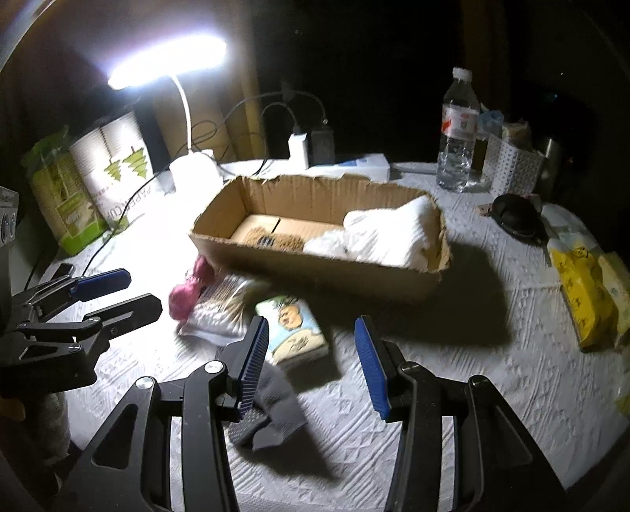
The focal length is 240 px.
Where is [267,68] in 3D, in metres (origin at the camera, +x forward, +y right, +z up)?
(0.461, -0.112, 0.470)

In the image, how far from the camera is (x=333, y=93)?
0.509 meters

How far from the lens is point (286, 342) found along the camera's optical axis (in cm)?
18.9

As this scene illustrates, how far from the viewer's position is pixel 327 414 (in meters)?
0.164

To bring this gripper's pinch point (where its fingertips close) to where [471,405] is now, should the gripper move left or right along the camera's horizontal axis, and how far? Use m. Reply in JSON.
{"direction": "right", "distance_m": 0.050}

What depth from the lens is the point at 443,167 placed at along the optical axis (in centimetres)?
36.3

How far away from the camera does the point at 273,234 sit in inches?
10.80

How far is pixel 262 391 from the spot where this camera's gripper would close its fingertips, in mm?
74

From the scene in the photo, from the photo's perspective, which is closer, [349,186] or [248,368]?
[248,368]

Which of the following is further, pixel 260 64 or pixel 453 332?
pixel 260 64

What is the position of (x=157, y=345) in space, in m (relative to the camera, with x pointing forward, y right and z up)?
(0.212, -0.169, -0.097)

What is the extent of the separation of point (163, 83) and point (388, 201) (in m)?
0.551

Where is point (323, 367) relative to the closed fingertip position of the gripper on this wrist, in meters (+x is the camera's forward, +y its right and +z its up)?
(0.065, 0.009, -0.060)

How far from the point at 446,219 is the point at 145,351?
43.3 cm

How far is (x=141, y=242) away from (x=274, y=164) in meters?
0.307

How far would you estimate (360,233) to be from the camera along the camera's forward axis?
0.275 metres

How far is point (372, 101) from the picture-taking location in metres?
0.506

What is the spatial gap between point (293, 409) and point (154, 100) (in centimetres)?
66.5

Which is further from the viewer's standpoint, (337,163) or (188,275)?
(337,163)

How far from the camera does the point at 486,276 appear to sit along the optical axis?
24.0 centimetres

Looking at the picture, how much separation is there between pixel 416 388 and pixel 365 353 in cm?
3.5

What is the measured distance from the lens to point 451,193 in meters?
0.372

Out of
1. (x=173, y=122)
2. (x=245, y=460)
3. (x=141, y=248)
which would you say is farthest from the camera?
(x=173, y=122)

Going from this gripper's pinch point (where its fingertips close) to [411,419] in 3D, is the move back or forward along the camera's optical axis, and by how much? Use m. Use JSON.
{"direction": "back", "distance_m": 0.077}

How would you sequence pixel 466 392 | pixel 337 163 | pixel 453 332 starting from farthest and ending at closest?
pixel 337 163, pixel 453 332, pixel 466 392

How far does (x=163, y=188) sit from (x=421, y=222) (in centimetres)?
49.2

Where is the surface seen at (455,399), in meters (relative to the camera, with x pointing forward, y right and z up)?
(0.061, 0.049, -0.048)
